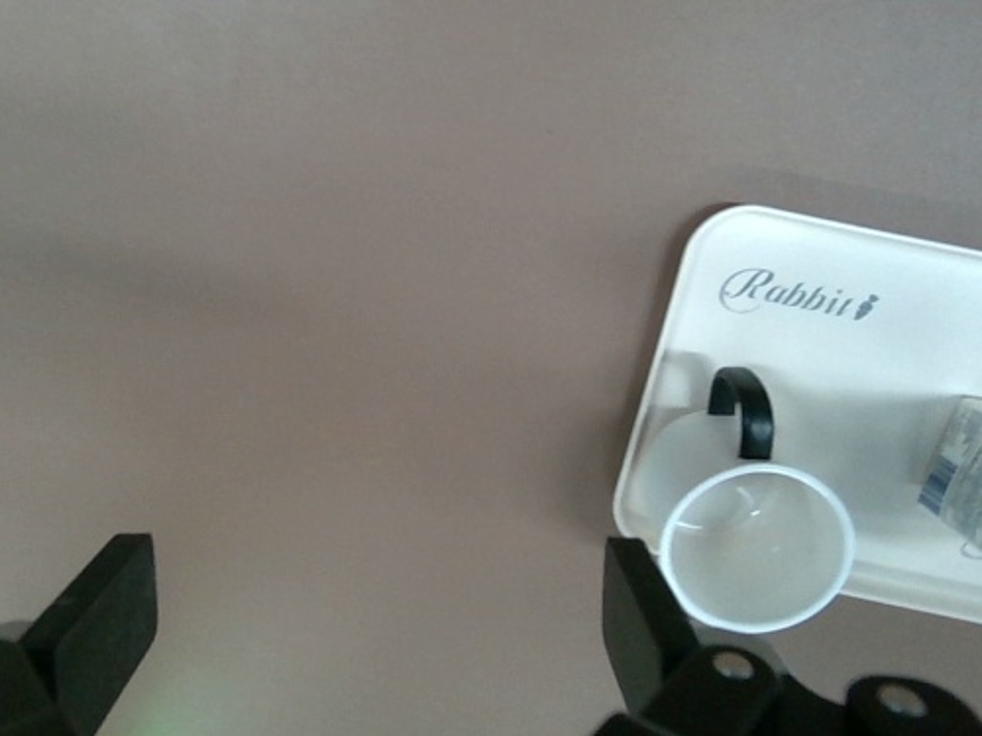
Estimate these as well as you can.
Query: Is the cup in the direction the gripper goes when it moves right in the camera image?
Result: Yes
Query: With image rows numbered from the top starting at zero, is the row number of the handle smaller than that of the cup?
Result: Yes
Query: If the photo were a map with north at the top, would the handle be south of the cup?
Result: No
